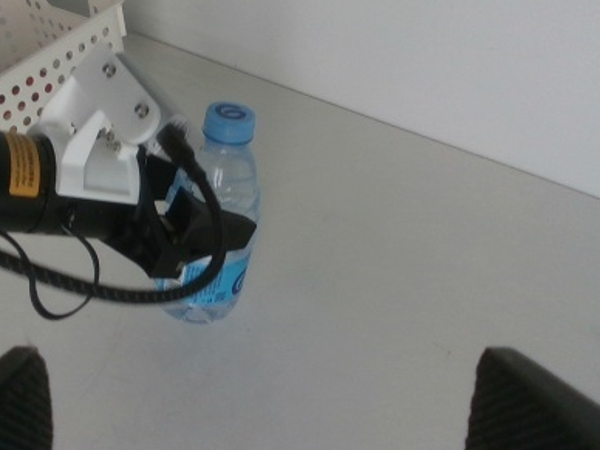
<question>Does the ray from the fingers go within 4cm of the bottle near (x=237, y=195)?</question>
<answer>nope</answer>
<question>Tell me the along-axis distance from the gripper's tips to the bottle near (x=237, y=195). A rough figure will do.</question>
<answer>32cm</answer>
